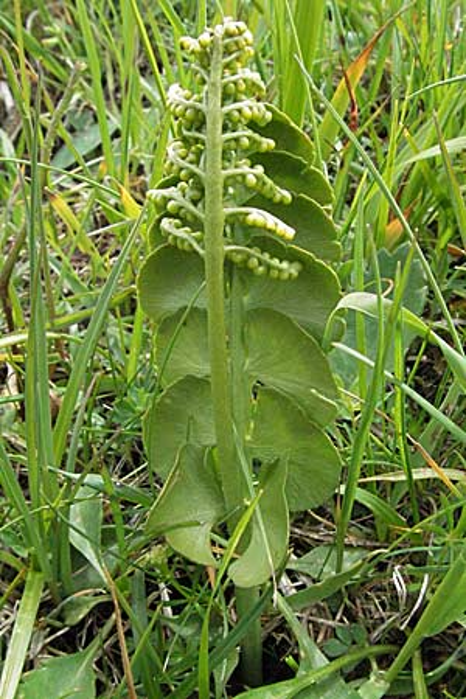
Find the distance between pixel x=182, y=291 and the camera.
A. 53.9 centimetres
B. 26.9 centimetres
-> B.
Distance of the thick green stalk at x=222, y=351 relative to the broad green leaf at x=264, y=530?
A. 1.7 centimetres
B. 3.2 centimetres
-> B.
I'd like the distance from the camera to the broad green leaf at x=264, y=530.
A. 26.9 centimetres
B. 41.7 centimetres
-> A.
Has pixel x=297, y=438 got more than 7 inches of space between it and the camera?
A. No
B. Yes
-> B.
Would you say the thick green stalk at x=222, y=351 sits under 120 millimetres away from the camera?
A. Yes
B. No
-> B.
